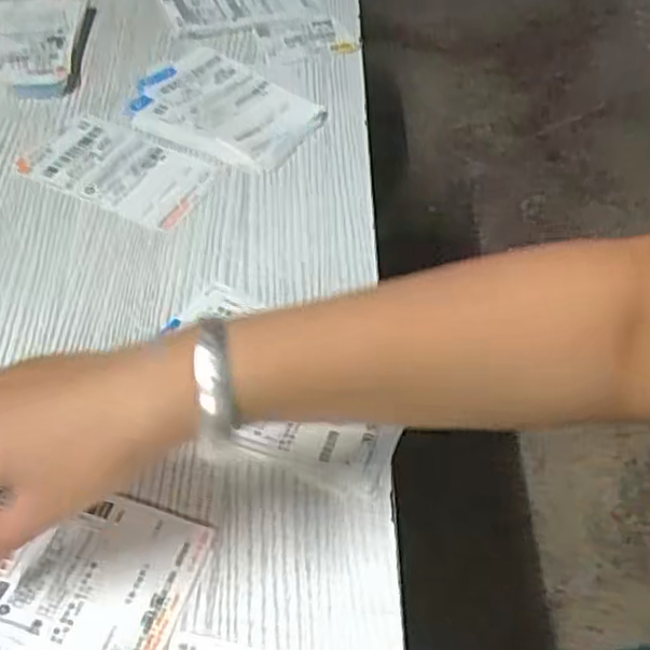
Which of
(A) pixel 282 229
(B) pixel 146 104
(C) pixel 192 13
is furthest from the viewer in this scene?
(C) pixel 192 13

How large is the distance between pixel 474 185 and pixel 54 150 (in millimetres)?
1083

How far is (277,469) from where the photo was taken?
386mm

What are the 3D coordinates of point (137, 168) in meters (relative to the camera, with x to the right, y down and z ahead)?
(-0.132, -0.110, 0.535)

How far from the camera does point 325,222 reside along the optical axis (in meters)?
0.506

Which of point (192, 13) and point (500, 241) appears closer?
point (192, 13)

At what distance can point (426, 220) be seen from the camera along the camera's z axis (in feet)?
4.794

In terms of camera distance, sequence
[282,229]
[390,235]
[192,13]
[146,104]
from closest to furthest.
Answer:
[282,229] < [146,104] < [192,13] < [390,235]

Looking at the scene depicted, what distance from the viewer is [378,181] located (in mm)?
1399

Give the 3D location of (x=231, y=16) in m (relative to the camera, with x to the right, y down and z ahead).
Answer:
(-0.080, -0.263, 0.649)

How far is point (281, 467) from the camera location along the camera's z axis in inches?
15.23

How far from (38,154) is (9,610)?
0.325 metres

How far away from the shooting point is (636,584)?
40.63 inches

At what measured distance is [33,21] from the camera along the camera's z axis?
619mm

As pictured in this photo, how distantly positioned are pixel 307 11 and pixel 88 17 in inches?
7.35

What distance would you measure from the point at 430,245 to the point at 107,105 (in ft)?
3.137

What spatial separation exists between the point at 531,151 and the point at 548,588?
3.092ft

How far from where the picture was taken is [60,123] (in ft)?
1.839

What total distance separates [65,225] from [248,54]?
8.79 inches

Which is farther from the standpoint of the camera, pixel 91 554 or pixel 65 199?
pixel 65 199

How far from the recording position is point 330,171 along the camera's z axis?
0.539m

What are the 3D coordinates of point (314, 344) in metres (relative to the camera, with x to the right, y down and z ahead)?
(-0.004, 0.008, 0.299)
